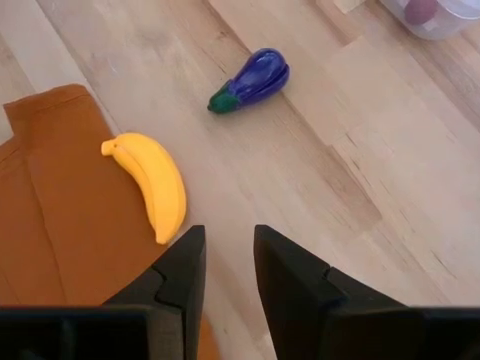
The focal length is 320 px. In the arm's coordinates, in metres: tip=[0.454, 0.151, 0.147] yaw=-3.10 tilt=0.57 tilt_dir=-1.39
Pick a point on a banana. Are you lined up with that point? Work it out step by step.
Banana: pixel (153, 187)
Spot straight below the gripper: (235, 245)
Offset right in the picture ≈ -0.062 m
Offset up in the picture ≈ 0.044 m
Picture right, in the arm's axes = (cos(yaw), sin(yaw)) = (cos(-3.10), sin(-3.10)) = (-0.999, -0.042)
Picture up, in the arm's axes = (-sin(yaw), cos(yaw)) = (0.042, -0.999)
Move = offset right * picture right + offset up * picture up = -0.062 * (-0.999, -0.042) + 0.044 * (0.042, -0.999) = (0.064, -0.041) m
Target = tip + move = (0.454, 0.151) + (0.064, -0.041) = (0.518, 0.110) m
Length of the move = sqrt(0.064^2 + (-0.041)^2) = 0.076 m
Lined up (within 0.02 m)? 0.076 >= 0.02, so no
